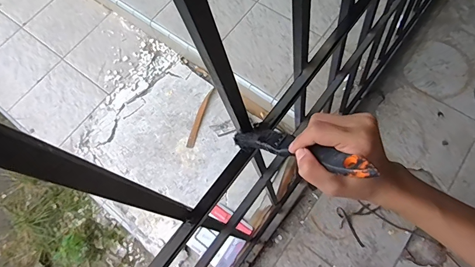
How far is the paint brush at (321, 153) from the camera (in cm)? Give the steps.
Edges: (234, 134), (378, 172)
True span across the view ≈ 14.4 cm
Apparent span = √((378 − 234)² + (172 − 134)²) = 149 px
Focal length ≈ 350 px
Depth = focal length × true span / apparent span = 350 × 14.4 / 149 = 33.8 cm
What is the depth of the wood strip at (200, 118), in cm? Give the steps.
Edges: (210, 89), (188, 148)
True span across the view ≈ 22.8 cm
Apparent span = √((210 − 188)² + (148 − 89)²) = 63 px
Depth = focal length × true span / apparent span = 350 × 22.8 / 63 = 126.7 cm
